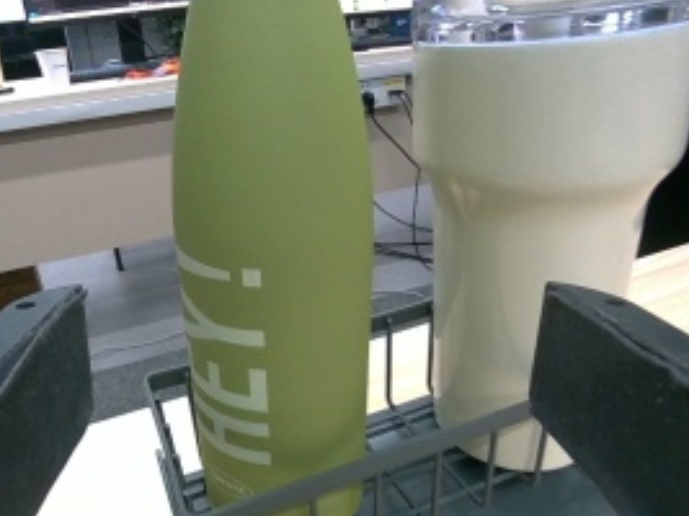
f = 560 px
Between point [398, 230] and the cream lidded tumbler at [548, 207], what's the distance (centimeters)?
206.4 centimeters
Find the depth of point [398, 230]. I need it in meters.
2.270 meters
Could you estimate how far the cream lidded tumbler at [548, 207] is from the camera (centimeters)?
21.3 centimeters
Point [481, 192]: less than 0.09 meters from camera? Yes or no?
no
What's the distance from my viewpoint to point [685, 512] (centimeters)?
7.5 centimeters
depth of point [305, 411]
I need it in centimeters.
19.5 centimeters
